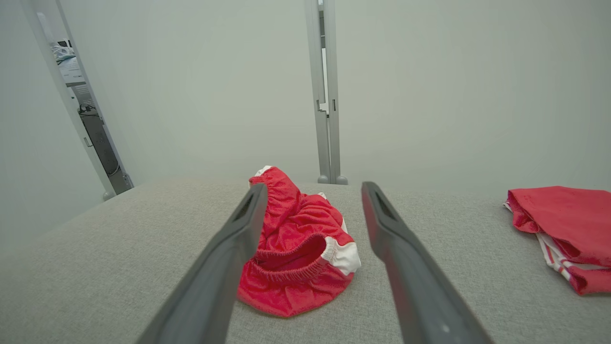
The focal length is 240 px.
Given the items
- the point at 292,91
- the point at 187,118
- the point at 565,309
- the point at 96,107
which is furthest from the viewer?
the point at 96,107

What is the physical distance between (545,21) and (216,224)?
0.84 metres

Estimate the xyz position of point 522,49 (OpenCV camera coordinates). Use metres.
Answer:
(0.525, -0.296, 0.545)

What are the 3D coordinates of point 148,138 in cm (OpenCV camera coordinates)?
(-69.9, -14.6, 103.5)

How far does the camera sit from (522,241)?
0.963 feet

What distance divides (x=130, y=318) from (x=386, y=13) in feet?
2.58

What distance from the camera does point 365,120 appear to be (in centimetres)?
72.9

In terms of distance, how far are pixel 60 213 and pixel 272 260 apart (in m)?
0.98

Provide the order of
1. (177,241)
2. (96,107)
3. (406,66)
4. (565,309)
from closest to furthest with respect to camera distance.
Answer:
(565,309)
(177,241)
(406,66)
(96,107)

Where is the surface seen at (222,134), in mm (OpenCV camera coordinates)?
(-319, -143, 910)

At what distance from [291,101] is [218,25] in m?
0.33

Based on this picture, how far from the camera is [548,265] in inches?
10.02

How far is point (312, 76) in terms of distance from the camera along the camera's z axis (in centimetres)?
72.5

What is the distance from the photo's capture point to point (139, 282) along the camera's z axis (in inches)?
11.67

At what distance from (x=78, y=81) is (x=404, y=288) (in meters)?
1.51

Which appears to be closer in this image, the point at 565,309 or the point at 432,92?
the point at 565,309

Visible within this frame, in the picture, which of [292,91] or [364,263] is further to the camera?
[292,91]

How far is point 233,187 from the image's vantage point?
53.7 centimetres

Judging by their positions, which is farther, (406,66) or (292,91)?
(292,91)

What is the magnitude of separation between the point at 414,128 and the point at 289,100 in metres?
0.40

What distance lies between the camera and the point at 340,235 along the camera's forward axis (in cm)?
25.7

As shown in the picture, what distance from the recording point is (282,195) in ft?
0.91

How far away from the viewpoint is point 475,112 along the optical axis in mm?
631
